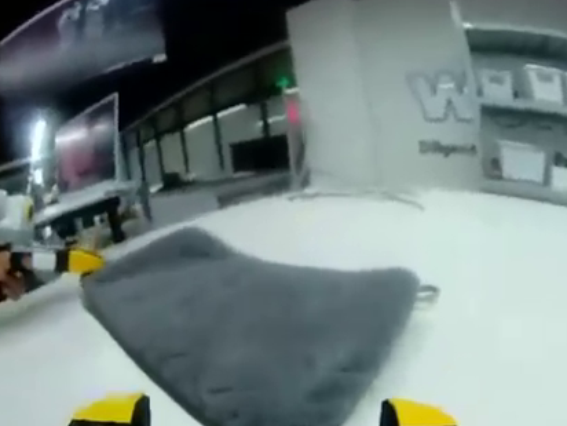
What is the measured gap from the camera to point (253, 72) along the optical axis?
12.259ft

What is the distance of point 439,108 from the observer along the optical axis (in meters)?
2.224

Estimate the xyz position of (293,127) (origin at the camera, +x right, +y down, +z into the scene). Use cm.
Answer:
(13.0, -98.0, 324.0)

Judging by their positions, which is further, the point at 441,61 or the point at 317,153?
the point at 317,153

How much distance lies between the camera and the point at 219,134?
433.5 cm

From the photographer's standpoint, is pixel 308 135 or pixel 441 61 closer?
pixel 441 61

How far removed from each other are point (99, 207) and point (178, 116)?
15.112ft

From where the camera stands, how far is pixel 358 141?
9.237ft

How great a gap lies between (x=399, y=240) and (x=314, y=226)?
18.2 centimetres

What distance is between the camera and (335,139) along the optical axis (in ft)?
9.756

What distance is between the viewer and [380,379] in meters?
0.157

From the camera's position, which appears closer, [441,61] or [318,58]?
[441,61]

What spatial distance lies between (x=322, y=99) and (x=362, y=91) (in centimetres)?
46.9

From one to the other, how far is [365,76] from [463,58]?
100.6cm

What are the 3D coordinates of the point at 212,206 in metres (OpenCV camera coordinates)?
(-0.582, -0.065, 2.372)

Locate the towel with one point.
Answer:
[252, 331]

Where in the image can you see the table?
(542, 338)

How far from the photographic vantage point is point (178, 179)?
2900 mm

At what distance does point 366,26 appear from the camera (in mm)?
2460
